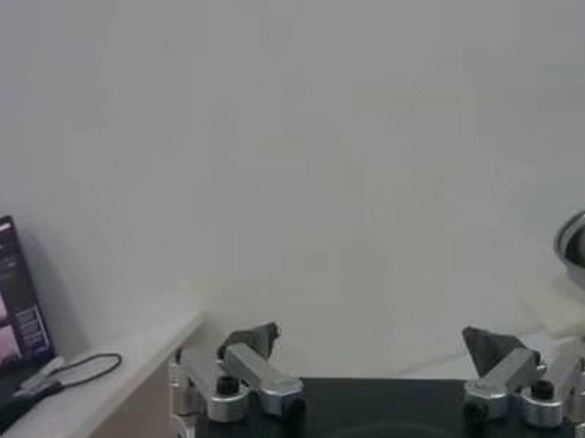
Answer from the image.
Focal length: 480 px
Operator: I'm trying to figure out how much farther back the surface at (16, 390) is than the surface at (578, 224). Any idea?
A. 28cm B. 54cm C. 15cm
Robot: A.
Operator: I'm trying to figure out how much farther back the surface at (140, 318) is than the surface at (502, 60). Any idea?
A. 12cm B. 5cm C. 7cm D. 20cm
Robot: D.
Operator: What's the range from the camera to the surface at (492, 87)?
A. 90cm B. 64cm
Robot: B.
Operator: Give the depth of the surface at (395, 234) relative to the camera.
A. 71cm B. 32cm C. 15cm
Robot: A.
Operator: camera to the surface at (394, 142) distance pls
A. 143cm B. 69cm C. 48cm D. 99cm
Robot: B.
Operator: How far is it from the surface at (492, 87) over to the surface at (394, 142)?
A. 16cm B. 33cm
Robot: A.
Operator: What's the 3D distance the surface at (395, 234) to the surface at (16, 390)?
A. 57cm B. 123cm
Robot: A.
